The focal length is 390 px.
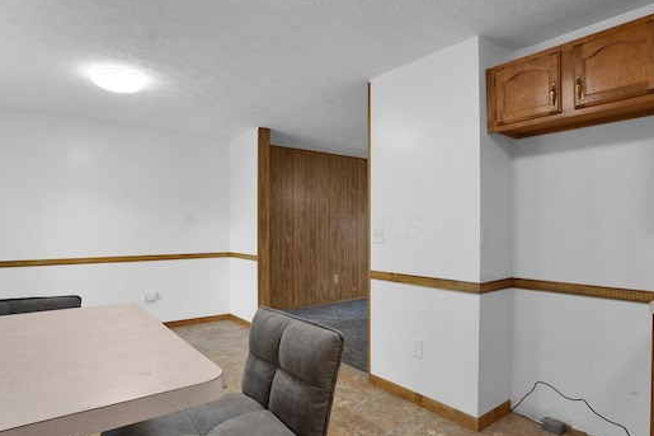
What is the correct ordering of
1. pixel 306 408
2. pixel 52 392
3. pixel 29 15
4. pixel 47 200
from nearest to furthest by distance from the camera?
pixel 52 392
pixel 306 408
pixel 29 15
pixel 47 200

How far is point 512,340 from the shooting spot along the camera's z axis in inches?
94.9

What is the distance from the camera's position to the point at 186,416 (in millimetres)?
1292

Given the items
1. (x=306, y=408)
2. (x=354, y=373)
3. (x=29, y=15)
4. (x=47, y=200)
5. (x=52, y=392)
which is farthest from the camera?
(x=47, y=200)

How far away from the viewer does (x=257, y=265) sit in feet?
14.2

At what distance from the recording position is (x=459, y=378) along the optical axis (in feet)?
7.42

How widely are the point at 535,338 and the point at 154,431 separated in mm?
2143

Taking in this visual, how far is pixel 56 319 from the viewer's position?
1412mm

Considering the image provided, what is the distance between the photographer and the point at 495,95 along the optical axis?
2212 mm

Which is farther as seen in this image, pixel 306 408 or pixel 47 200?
pixel 47 200

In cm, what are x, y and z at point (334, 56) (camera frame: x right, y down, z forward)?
(5, -104, 252)

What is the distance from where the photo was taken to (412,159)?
257cm

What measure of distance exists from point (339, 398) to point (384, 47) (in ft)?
7.56

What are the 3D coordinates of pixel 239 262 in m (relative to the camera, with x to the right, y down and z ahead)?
(-1.06, 0.55, 4.76)

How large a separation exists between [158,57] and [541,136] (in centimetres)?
248

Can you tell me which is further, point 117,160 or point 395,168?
point 117,160

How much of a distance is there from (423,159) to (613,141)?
103cm

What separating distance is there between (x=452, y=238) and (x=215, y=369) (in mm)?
1778

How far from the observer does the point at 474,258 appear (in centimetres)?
220

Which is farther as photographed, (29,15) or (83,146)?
(83,146)

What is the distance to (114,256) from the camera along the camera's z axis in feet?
13.9

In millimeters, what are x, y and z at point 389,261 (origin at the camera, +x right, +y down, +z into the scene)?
(447, 309, 2735)

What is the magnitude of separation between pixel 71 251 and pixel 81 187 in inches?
25.6
